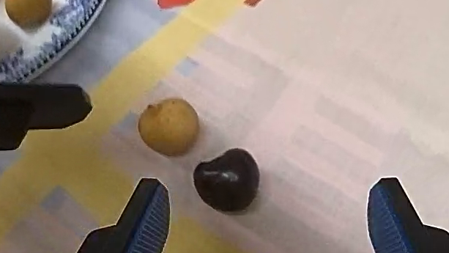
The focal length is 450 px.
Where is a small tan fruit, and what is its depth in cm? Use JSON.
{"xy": [169, 126], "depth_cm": 19.3}
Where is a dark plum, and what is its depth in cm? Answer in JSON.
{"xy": [227, 177], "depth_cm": 18.2}
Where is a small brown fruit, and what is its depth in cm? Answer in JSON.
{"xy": [28, 4], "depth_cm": 22.8}
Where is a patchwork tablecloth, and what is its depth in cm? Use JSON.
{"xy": [408, 29], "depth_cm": 29.5}
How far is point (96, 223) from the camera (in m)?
0.179
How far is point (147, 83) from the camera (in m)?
0.232
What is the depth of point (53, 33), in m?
0.229
